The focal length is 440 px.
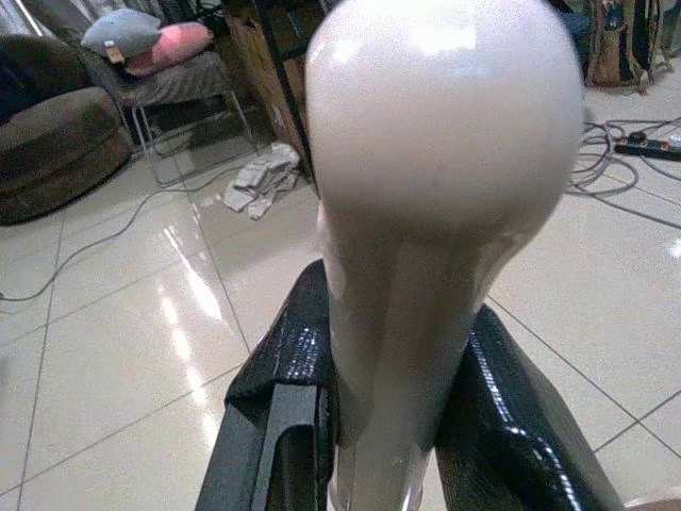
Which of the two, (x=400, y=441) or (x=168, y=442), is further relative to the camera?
(x=168, y=442)

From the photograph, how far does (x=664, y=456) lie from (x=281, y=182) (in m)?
1.25

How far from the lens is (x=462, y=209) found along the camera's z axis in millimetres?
61

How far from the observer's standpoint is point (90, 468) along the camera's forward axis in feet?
2.91

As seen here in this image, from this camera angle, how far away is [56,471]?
0.90 meters

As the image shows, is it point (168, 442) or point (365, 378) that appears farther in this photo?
point (168, 442)

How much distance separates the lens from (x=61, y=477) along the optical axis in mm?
889

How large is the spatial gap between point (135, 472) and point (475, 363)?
0.99 m

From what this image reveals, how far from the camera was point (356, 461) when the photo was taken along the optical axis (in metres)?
0.08

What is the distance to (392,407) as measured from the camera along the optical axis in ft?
0.21

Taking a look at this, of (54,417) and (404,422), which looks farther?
(54,417)

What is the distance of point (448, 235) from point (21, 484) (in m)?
1.18

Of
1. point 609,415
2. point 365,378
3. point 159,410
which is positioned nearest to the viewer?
point 365,378

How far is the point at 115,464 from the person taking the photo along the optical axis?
0.88 meters

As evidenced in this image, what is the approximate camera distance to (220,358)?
3.361ft

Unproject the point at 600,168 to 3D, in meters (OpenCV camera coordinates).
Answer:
(0.703, -0.239, 1.186)

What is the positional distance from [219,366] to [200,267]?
410 millimetres

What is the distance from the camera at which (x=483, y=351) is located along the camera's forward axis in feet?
0.21

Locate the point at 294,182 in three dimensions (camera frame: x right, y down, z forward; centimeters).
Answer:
(-17.7, -25.7, 153.2)

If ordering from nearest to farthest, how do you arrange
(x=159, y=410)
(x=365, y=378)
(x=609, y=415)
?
(x=365, y=378) < (x=609, y=415) < (x=159, y=410)

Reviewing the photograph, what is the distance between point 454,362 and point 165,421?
1.02 m

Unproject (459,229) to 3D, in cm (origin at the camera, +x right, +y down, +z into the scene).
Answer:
(1.6, -0.4, 6.2)

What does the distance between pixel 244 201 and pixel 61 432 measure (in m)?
0.85
